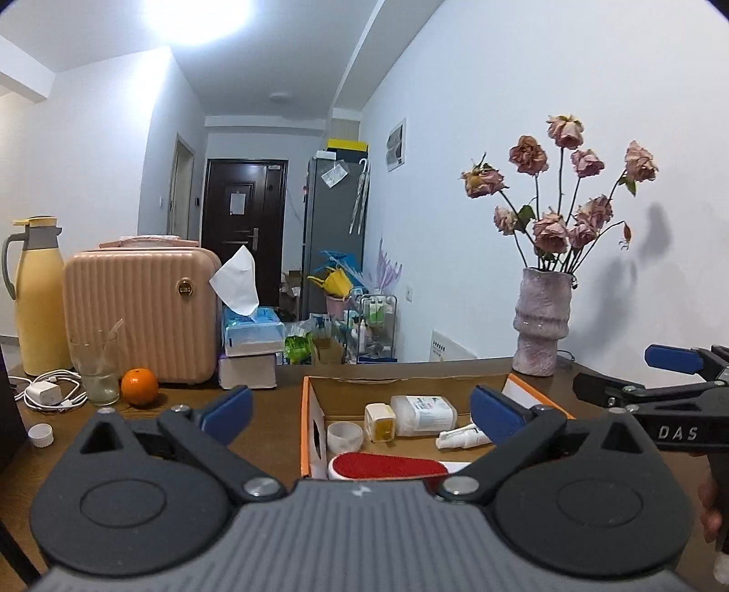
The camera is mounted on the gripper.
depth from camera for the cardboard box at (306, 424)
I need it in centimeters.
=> 33.3 cm
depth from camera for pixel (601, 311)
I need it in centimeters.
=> 72.0 cm
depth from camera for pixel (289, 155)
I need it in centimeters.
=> 441.2 cm
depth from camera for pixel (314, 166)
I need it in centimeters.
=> 294.3 cm
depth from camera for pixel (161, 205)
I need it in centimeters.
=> 271.9 cm
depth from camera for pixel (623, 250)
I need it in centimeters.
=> 64.5 cm
